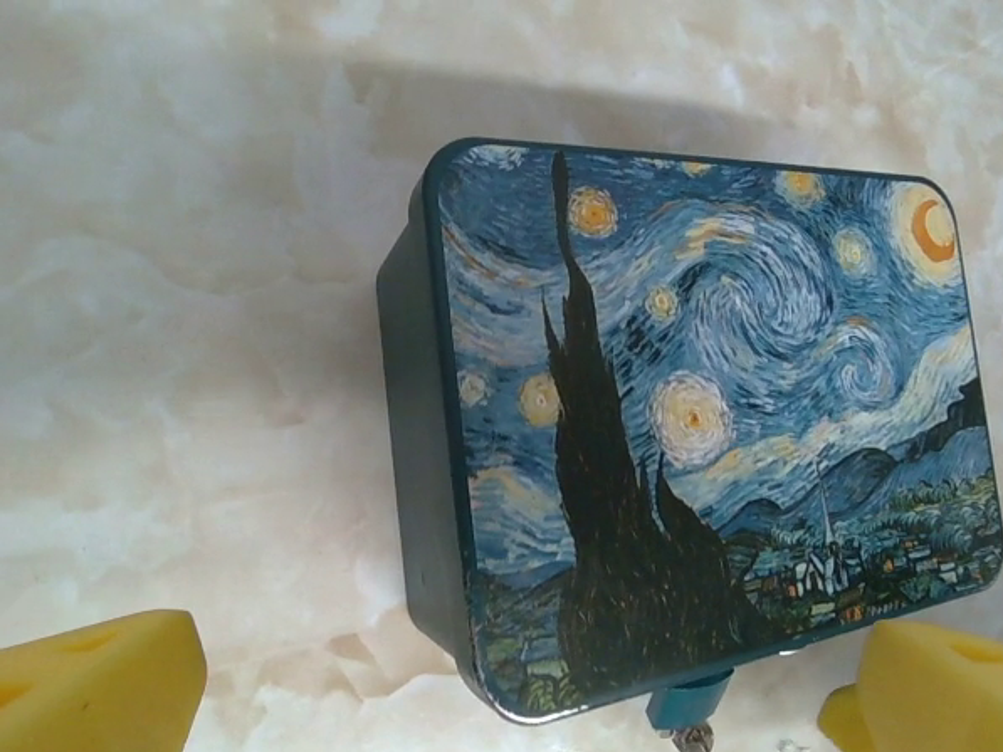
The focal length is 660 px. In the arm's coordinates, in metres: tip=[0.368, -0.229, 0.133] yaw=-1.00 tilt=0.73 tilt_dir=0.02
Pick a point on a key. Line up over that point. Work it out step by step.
Key: pixel (693, 742)
Where the gripper would land: (365, 574)
Offset right in the image ≈ 0.119 m
Offset up in the image ≈ -0.063 m
Image right, in the arm's axes = (cos(yaw), sin(yaw)) = (cos(-1.00), sin(-1.00)) = (0.540, -0.841)
Image up, in the arm's axes = (-sin(yaw), cos(yaw)) = (0.841, 0.540)
Move = offset right × image right + offset up × image up = 0.119 × (0.540, -0.841) + (-0.063) × (0.841, 0.540) = (0.011, -0.134) m
Goal = tip + move = (0.368, -0.229) + (0.011, -0.134) = (0.379, -0.363) m
Distance to move = √(0.011² + (-0.134)²) = 0.134 m
Already lined up (within 0.02 m)? 0.134 ≥ 0.02, so no
